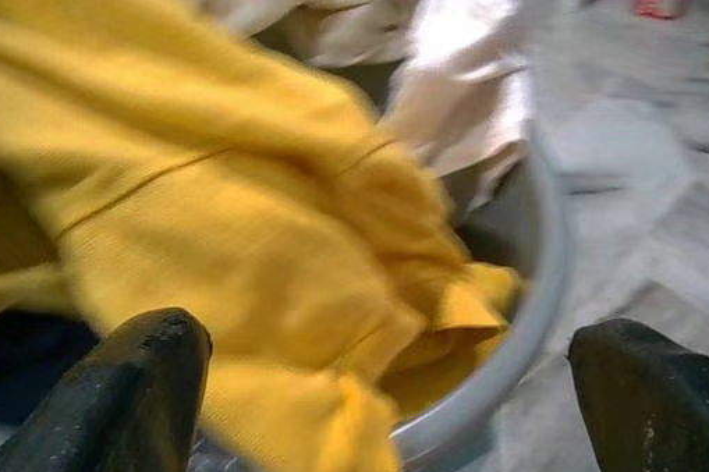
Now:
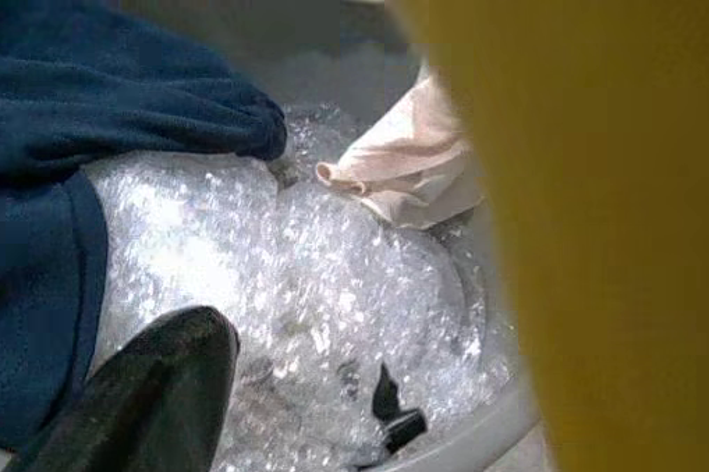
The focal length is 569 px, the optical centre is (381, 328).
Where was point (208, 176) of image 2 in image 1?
moved
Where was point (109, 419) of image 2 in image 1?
on the gripper
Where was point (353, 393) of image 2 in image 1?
moved
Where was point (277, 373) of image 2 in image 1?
moved
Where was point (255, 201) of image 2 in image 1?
moved
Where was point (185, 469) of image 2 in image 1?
on the gripper
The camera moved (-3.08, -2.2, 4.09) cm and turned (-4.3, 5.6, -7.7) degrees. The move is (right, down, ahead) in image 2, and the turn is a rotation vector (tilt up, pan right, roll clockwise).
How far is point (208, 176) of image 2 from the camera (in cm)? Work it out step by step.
In image 1: it moved, so can't triangulate
Depth ≈ 19.3 cm
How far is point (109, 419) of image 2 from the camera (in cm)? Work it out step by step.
In image 1: it moves with the camera, so can't triangulate
Depth ≈ 6.6 cm
